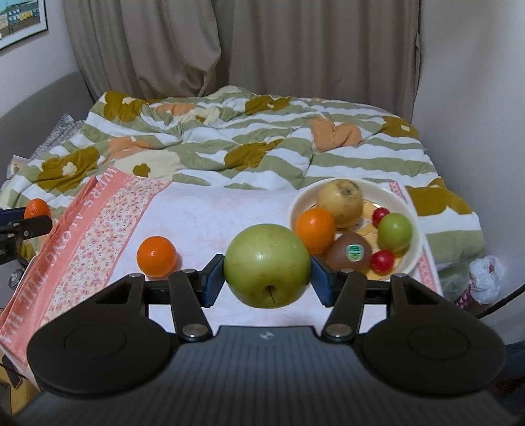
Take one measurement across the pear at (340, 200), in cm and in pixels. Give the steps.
Physical size ≈ 7.1 cm
Edge pixels: (325, 184), (359, 220)
Size in the image = √((359 − 325)² + (220 − 184)²) = 50 px
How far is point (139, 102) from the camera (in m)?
1.001
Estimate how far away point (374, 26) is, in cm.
98.0
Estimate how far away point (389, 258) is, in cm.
28.2
